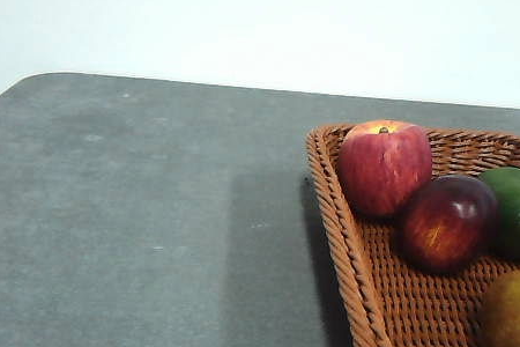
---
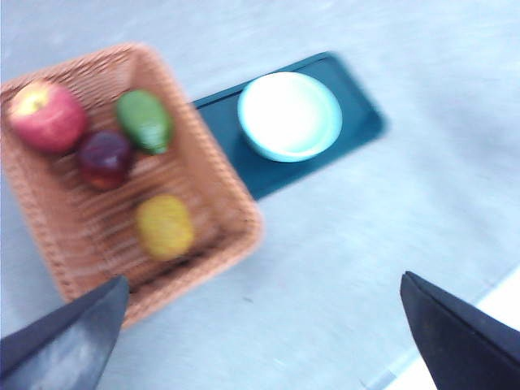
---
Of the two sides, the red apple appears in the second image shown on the left.
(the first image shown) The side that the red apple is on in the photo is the right.
